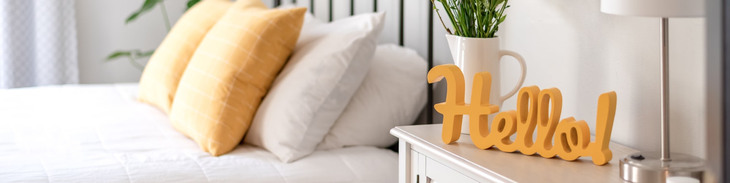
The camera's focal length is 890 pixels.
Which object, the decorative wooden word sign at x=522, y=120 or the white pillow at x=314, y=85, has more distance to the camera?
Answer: the white pillow
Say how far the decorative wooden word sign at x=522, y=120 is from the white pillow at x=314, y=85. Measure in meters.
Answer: 0.683m
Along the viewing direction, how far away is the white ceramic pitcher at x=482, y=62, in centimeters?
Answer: 173.8cm
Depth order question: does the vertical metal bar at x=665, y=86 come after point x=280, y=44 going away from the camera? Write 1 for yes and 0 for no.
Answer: 0
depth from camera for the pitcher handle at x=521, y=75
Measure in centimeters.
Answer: 174.3cm
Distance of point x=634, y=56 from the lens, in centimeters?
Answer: 166.0cm
